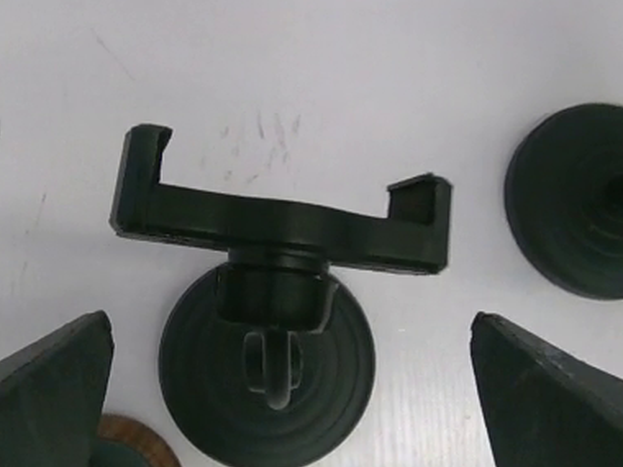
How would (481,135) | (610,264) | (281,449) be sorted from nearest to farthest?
(281,449), (610,264), (481,135)

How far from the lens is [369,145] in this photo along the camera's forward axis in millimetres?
369

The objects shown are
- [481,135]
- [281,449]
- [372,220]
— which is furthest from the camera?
[481,135]

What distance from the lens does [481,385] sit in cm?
14.4

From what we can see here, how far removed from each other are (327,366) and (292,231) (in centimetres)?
20.4

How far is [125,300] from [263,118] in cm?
12.7

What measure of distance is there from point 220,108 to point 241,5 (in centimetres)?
6.6

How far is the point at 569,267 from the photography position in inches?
13.74

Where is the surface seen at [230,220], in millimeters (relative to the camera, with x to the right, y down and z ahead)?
(-17, -3, 133)

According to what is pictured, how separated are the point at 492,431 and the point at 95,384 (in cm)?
8.6

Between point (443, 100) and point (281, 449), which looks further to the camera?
point (443, 100)

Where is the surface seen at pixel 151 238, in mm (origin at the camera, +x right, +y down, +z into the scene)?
(-35, 1, 140)

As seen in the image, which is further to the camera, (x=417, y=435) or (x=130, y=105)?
(x=130, y=105)

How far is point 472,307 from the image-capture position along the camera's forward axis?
0.353 metres

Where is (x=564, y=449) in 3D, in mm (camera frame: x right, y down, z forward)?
(39, 34, 99)

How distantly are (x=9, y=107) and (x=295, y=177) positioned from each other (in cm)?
16.7

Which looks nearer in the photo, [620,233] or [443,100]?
[620,233]

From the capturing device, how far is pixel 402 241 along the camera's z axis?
14.5 centimetres

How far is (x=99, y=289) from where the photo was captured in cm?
34.2

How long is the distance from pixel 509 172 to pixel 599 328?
9.9 centimetres

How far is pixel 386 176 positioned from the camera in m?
0.365

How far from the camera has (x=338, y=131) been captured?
36.9 centimetres

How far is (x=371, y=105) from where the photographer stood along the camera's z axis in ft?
1.225
